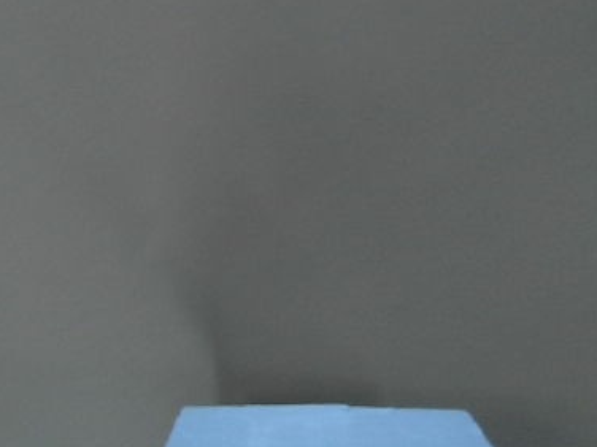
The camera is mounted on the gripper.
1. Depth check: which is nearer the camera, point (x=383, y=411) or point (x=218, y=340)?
Point (x=383, y=411)
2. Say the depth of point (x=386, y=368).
7.4 inches
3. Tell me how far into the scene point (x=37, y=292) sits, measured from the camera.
7.0 inches
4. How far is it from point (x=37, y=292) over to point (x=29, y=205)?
0.8 inches
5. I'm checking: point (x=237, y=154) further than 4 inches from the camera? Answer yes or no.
Yes
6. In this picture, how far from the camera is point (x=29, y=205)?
6.9 inches
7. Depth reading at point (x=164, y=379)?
7.2 inches
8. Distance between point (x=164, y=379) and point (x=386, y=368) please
2.2 inches
